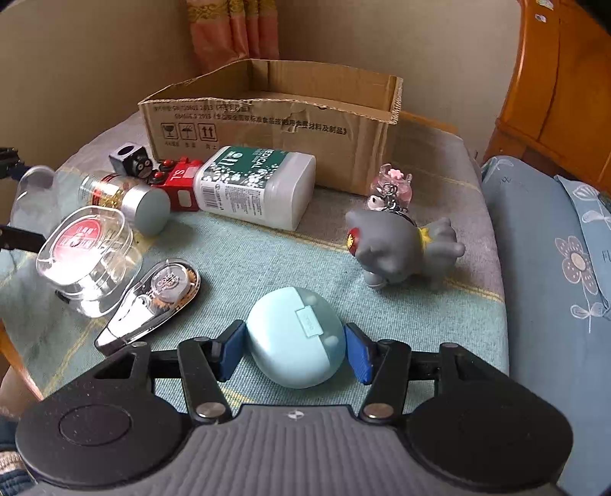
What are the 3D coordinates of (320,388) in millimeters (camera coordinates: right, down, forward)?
(14, 70, 146)

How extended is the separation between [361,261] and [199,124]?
19.7 cm

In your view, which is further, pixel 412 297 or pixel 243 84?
pixel 243 84

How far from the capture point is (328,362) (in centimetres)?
12.2

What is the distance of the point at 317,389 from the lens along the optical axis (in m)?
0.146

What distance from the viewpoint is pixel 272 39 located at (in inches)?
25.38

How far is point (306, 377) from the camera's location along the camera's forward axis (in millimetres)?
120

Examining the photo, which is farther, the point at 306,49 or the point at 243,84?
the point at 306,49

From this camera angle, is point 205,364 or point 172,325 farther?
point 172,325

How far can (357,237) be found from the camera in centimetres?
17.2

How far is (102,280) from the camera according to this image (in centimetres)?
16.2

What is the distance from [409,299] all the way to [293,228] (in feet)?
0.325

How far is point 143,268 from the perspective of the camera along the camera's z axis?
19.8cm

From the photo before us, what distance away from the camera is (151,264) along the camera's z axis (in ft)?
0.653

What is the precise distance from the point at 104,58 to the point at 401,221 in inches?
28.88

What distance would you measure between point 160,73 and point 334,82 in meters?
0.545

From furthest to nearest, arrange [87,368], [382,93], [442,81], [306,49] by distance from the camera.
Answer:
1. [306,49]
2. [442,81]
3. [382,93]
4. [87,368]

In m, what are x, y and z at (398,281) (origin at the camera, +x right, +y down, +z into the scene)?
(0.064, 0.012, 0.169)

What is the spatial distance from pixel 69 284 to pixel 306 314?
0.154m

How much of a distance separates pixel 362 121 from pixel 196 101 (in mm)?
147

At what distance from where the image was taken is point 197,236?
0.715ft

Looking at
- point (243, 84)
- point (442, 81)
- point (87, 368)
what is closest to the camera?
point (87, 368)

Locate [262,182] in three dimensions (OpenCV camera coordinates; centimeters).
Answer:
(-2.4, -5.5, 19.3)
